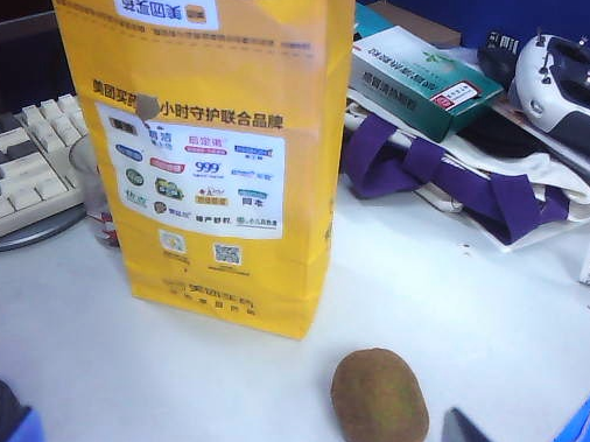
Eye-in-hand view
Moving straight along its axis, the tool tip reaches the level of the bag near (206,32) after 20 cm.
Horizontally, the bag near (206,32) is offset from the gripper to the left.
